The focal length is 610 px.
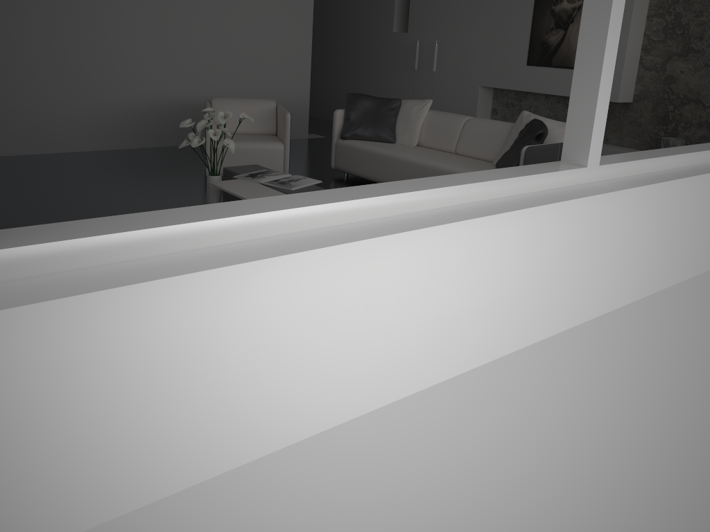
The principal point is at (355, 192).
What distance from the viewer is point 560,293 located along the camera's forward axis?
9.52 feet

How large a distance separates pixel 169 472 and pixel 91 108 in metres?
5.53

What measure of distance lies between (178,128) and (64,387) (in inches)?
234

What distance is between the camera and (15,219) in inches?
164

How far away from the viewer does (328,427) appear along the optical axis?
6.99 ft

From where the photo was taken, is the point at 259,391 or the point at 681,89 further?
the point at 681,89

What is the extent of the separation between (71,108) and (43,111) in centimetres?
27

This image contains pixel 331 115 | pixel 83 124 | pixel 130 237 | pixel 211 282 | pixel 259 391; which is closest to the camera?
pixel 130 237

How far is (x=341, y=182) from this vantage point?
586 centimetres

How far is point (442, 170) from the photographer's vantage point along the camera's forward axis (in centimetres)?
502

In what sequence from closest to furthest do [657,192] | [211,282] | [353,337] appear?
[211,282] < [353,337] < [657,192]

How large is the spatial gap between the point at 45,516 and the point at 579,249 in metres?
2.37

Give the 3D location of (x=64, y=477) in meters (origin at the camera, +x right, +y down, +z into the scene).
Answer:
(-0.75, 0.73, 1.57)

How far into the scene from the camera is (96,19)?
6341 mm

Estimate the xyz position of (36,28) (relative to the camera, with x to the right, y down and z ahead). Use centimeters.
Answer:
(-314, -162, 603)

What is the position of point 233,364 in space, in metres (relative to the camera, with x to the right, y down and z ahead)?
(-0.36, 0.51, 1.82)

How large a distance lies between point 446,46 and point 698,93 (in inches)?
125

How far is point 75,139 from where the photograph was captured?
6.48 metres

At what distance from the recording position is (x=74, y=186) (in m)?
5.12

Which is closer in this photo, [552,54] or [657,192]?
[657,192]

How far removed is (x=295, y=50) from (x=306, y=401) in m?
6.41

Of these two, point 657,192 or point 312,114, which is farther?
point 312,114

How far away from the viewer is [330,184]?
5745 millimetres
